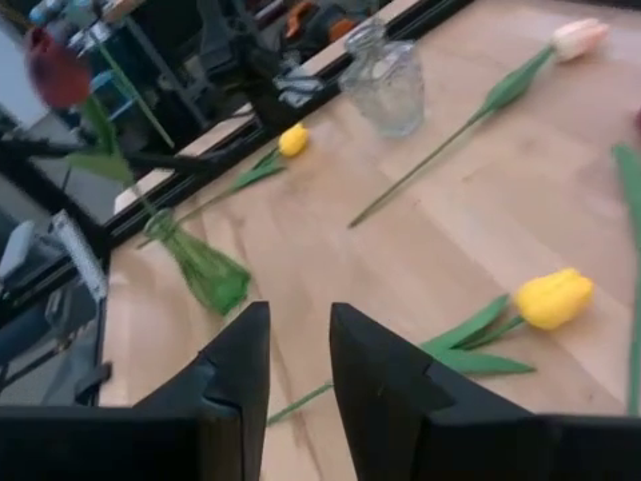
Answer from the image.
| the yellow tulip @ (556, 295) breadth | 3.0 centimetres |
